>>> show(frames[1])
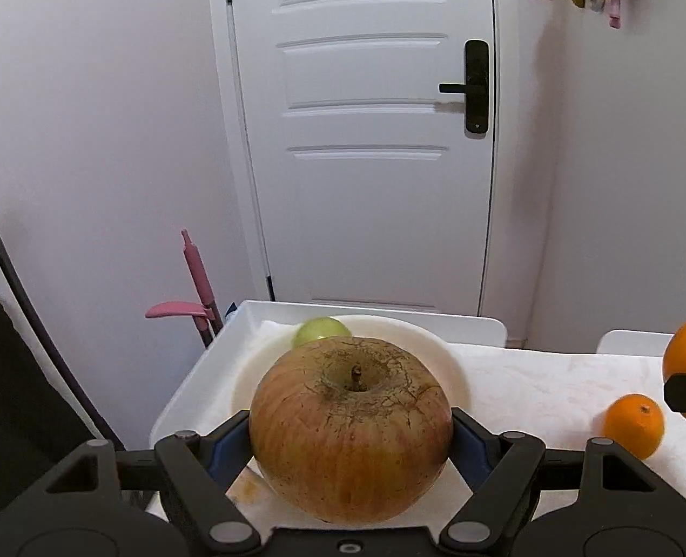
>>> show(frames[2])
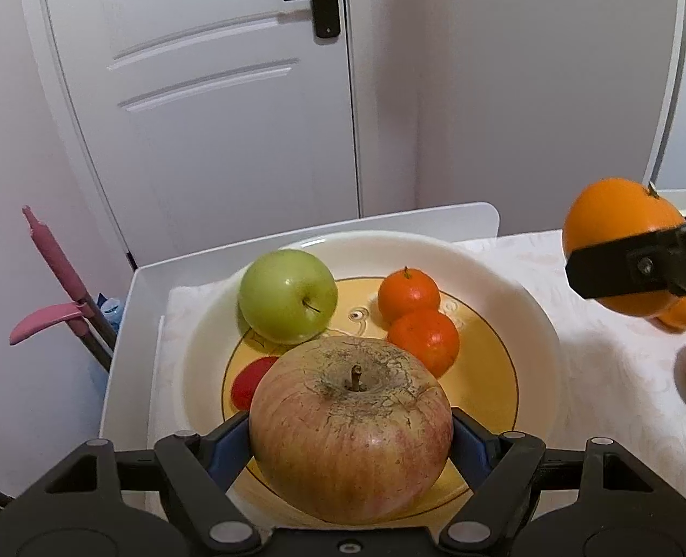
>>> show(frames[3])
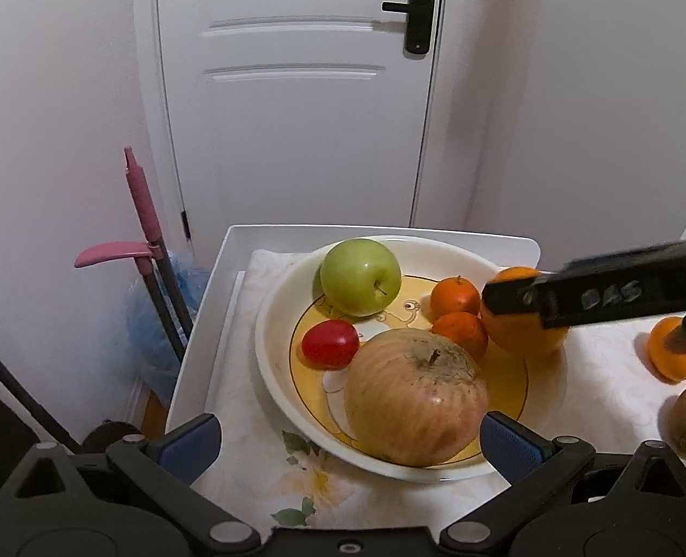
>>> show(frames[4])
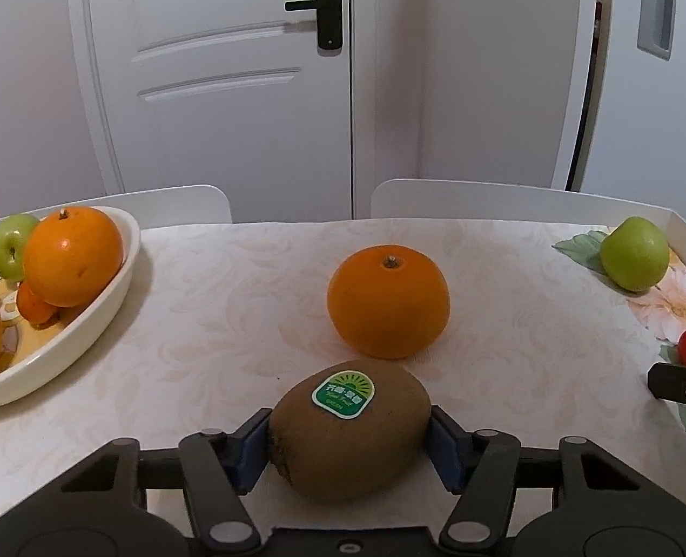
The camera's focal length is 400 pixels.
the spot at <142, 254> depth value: 0.273 meters.
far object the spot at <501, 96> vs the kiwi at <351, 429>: The spot at <501, 96>.
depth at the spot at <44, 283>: 0.165 meters.
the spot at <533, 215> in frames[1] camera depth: 1.136 meters.
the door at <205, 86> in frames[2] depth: 0.928 meters.
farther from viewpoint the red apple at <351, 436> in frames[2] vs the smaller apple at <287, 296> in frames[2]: The smaller apple.
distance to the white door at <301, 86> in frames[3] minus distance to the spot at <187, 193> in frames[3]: -0.199 meters.
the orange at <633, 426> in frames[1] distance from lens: 0.233 meters.
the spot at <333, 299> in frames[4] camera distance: 0.184 meters.
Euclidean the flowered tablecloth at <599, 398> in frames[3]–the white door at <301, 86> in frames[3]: 1.047 meters.
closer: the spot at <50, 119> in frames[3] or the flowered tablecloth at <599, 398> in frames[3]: The flowered tablecloth at <599, 398> in frames[3].
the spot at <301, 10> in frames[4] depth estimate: 0.859 meters.
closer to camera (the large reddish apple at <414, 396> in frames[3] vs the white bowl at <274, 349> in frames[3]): The large reddish apple.
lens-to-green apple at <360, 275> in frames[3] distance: 0.258 meters.
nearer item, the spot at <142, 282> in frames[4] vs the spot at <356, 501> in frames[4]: The spot at <356, 501> in frames[4].
